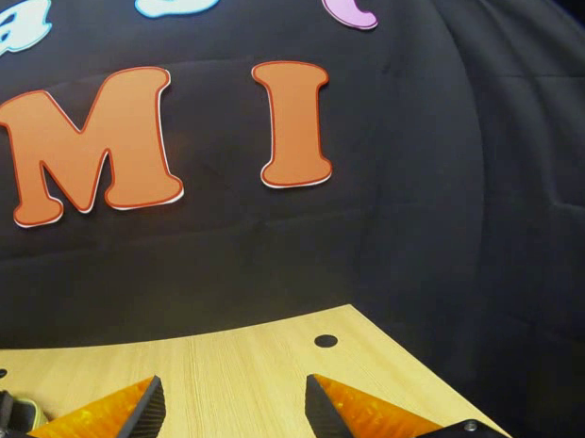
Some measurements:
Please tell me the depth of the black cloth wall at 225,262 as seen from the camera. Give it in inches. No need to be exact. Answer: Close to 24 inches.
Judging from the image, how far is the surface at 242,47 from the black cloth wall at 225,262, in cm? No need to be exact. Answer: I get 51 centimeters.
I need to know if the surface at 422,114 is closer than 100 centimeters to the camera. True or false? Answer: True.
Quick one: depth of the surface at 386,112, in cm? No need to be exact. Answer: Its depth is about 67 centimeters.
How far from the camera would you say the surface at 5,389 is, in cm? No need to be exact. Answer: Depth: 33 centimeters.
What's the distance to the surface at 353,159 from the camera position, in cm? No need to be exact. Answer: Looks like 67 centimeters.
